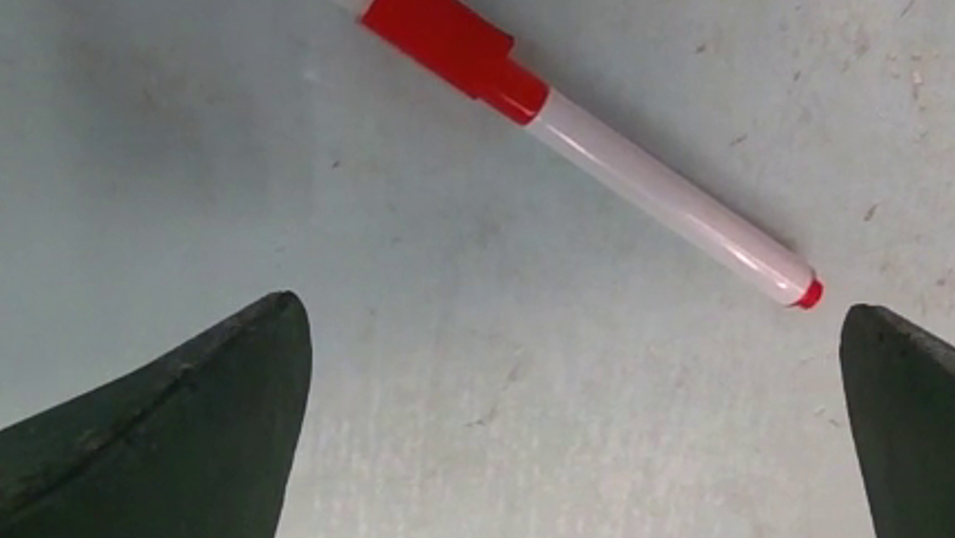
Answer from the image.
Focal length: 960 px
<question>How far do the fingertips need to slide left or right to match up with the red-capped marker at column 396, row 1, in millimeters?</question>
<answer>left: 28 millimeters</answer>
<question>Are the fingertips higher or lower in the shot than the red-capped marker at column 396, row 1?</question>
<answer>lower</answer>
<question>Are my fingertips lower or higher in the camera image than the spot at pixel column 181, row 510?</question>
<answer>higher</answer>
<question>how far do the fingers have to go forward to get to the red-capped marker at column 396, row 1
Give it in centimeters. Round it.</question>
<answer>4 centimeters</answer>
